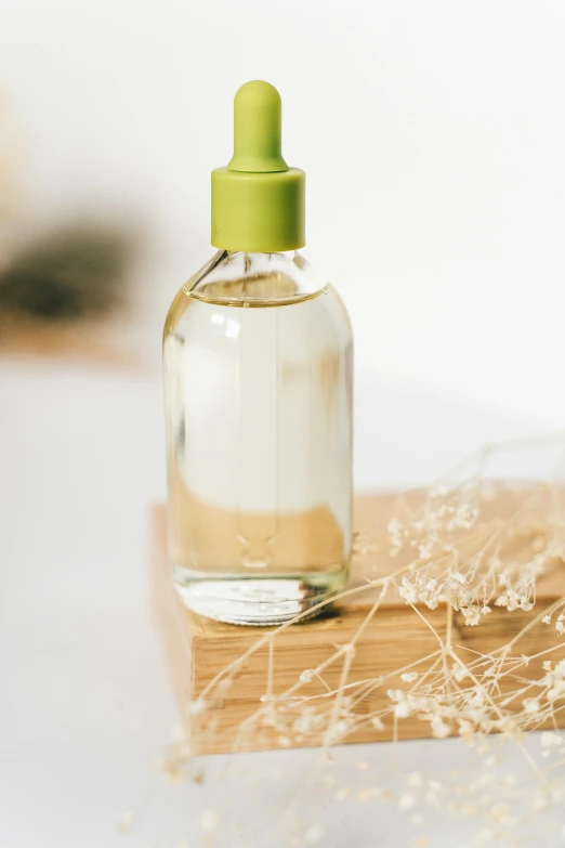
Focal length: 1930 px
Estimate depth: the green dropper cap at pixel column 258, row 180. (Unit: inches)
18.1 inches
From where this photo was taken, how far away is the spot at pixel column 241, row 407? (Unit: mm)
479 millimetres
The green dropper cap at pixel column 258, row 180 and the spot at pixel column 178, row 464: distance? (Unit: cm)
7.8 centimetres
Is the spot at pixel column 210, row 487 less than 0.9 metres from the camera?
Yes
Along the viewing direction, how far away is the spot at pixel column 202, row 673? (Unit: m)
0.483 metres
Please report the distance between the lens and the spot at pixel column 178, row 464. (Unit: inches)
19.3 inches
